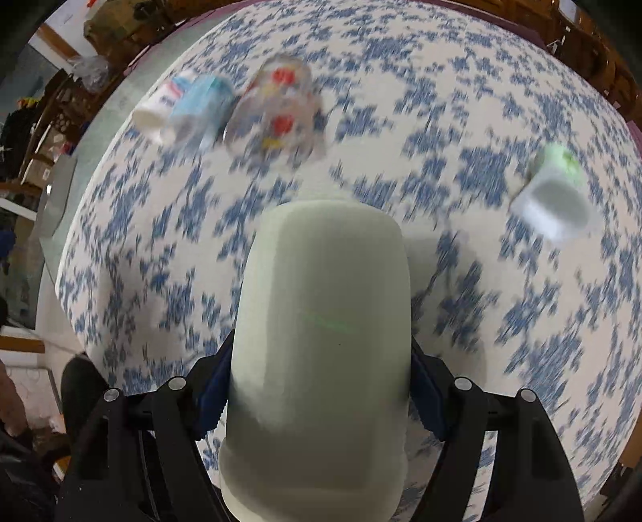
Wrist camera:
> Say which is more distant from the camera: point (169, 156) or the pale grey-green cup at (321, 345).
point (169, 156)
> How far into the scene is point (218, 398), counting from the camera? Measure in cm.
7.8 centimeters
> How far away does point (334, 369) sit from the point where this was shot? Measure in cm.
7.7 centimeters
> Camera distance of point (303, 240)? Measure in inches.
3.4 inches
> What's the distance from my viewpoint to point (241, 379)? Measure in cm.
8.1 centimeters
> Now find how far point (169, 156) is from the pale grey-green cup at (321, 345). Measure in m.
0.279 meters
